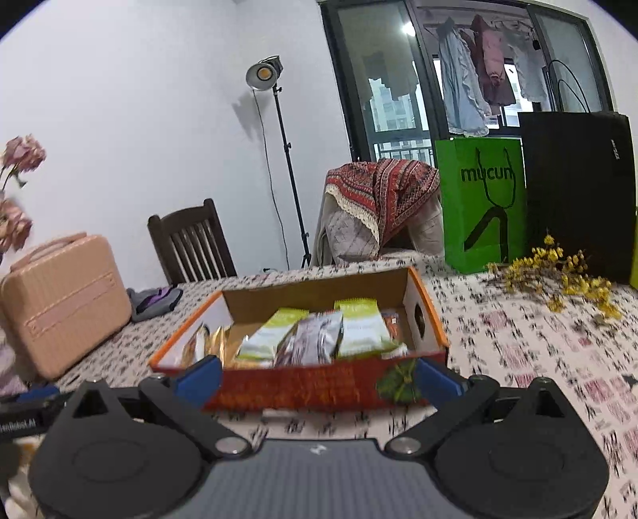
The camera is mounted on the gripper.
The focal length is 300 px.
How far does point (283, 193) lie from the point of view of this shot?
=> 70 inches
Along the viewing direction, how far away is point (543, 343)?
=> 12 inches
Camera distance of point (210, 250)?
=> 48 inches
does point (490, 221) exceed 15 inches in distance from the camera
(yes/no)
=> yes
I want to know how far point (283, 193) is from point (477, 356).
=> 66 inches
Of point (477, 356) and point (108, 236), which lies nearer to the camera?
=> point (477, 356)
